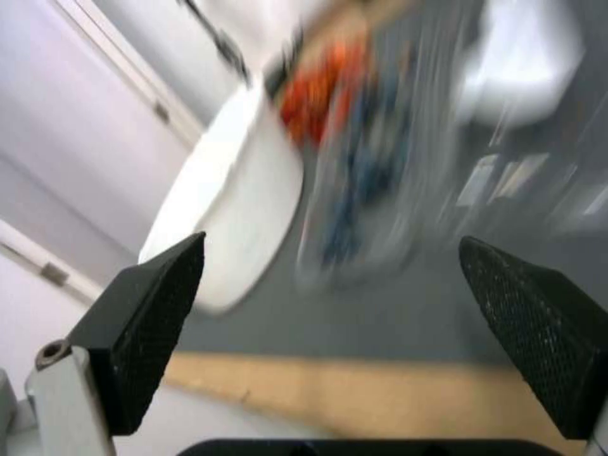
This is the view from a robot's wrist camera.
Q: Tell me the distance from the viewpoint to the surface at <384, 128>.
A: The depth is 312 mm.
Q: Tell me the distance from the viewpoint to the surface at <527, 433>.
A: The depth is 126 mm.
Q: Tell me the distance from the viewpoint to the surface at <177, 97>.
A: The depth is 921 mm.
